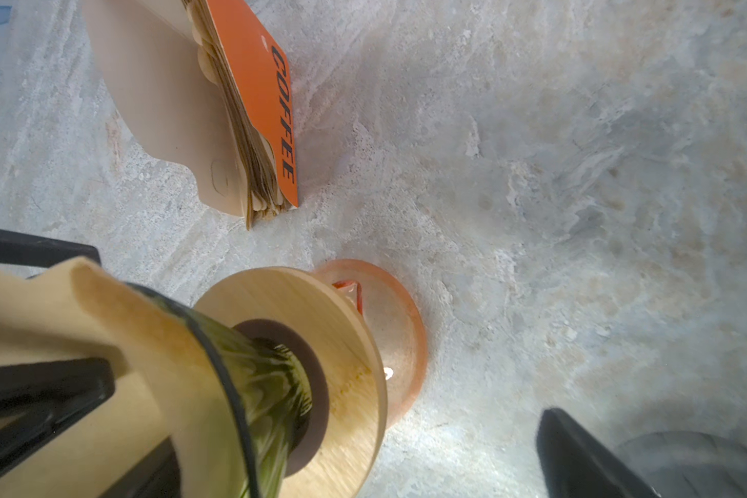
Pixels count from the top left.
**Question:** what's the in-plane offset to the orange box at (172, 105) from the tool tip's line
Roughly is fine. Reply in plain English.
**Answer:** Approximately 12 centimeters to the left and 6 centimeters up.

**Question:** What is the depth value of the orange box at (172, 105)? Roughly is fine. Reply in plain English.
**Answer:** That's 21 centimeters.

